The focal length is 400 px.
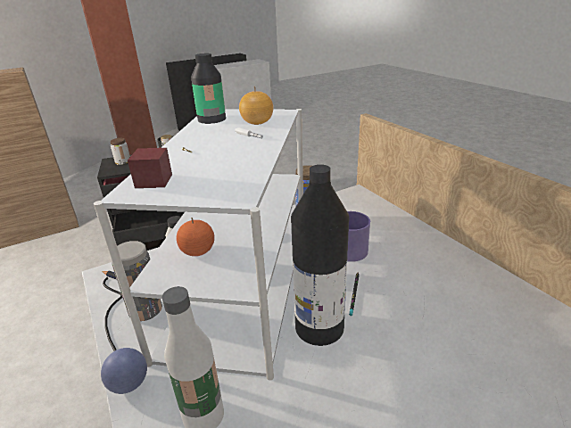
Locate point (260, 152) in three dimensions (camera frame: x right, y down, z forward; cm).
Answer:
(-3.9, -9.9, 64.2)

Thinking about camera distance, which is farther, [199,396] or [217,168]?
[217,168]

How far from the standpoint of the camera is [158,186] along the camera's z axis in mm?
544

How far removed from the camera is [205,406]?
21.10 inches

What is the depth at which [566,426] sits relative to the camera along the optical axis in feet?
1.806

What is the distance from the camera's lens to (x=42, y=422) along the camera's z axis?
4.415 ft

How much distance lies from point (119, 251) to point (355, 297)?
44.4cm

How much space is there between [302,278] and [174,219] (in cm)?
35.3

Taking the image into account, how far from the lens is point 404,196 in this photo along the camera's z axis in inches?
41.37

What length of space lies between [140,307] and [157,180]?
30.3cm

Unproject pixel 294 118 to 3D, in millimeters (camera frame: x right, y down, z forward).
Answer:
(18, -189, 790)

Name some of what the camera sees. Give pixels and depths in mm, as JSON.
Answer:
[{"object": "cube", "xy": [150, 168], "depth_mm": 530}, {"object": "ball", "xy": [123, 370], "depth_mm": 591}, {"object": "bottle", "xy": [191, 364], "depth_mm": 492}]

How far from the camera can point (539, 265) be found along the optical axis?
772mm

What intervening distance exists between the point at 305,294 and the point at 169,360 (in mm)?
233

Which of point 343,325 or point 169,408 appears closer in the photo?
point 169,408

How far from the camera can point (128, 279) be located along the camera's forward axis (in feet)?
2.288

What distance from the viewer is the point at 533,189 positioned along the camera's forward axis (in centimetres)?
73.9

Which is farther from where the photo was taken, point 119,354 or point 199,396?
point 119,354
